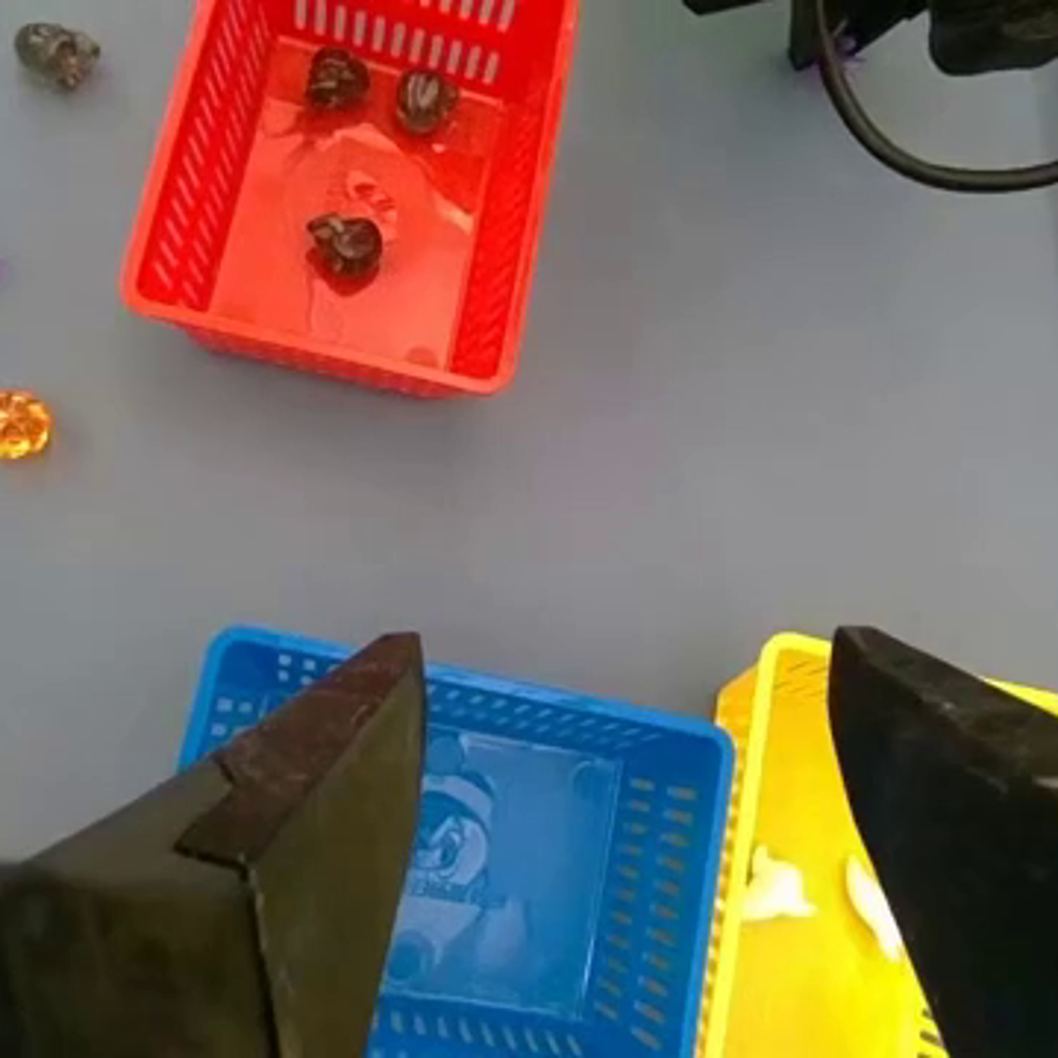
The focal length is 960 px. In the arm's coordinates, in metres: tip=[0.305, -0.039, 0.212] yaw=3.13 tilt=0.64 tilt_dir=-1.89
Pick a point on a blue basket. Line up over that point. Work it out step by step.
Blue basket: pixel (483, 794)
Going straight down, the gripper lands at: (420, 736)
Error right in the picture ≈ 0.021 m
Error up in the picture ≈ -0.019 m
Picture right, in the arm's axes = (cos(yaw), sin(yaw)) = (cos(3.13), sin(3.13)) = (-1.000, 0.012)
Picture up, in the arm's axes = (-sin(yaw), cos(yaw)) = (-0.012, -1.000)
Move = error right × picture right + error up × picture up = 0.021 × (-1.000, 0.012) + (-0.019) × (-0.012, -1.000) = (-0.021, 0.019) m
New position = tip + move = (0.305, -0.039) + (-0.021, 0.019) = (0.284, -0.020) m
Distance to move = √((-0.021)² + 0.019²) = 0.028 m
Lined up before moving (within 0.02 m)? 0.028 ≥ 0.02, so no
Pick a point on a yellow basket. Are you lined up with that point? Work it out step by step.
Yellow basket: pixel (833, 856)
Going straight down, the gripper lands at: (420, 736)
Error right in the picture ≈ 0.149 m
Error up in the picture ≈ -0.040 m
Picture right, in the arm's axes = (cos(yaw), sin(yaw)) = (cos(3.13), sin(3.13)) = (-1.000, 0.012)
Picture up, in the arm's axes = (-sin(yaw), cos(yaw)) = (-0.012, -1.000)
Move = error right × picture right + error up × picture up = 0.149 × (-1.000, 0.012) + (-0.040) × (-0.012, -1.000) = (-0.149, 0.042) m
New position = tip + move = (0.305, -0.039) + (-0.149, 0.042) = (0.156, 0.003) m
Distance to move = √((-0.149)² + 0.042²) = 0.155 m
Lined up (within 0.02 m)? 0.155 ≥ 0.02, so no
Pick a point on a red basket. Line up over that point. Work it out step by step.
Red basket: pixel (348, 189)
Going straight down, the gripper lands at: (420, 736)
Error right in the picture ≈ -0.034 m
Error up in the picture ≈ 0.192 m
Picture right, in the arm's axes = (cos(yaw), sin(yaw)) = (cos(3.13), sin(3.13)) = (-1.000, 0.012)
Picture up, in the arm's axes = (-sin(yaw), cos(yaw)) = (-0.012, -1.000)
Move = error right × picture right + error up × picture up = -0.034 × (-1.000, 0.012) + 0.192 × (-0.012, -1.000) = (0.032, -0.192) m
New position = tip + move = (0.305, -0.039) + (0.032, -0.192) = (0.337, -0.231) m
Distance to move = √(0.032² + (-0.192)²) = 0.195 m
Lined up before moving (within 0.02 m)? 0.195 ≥ 0.02, so no
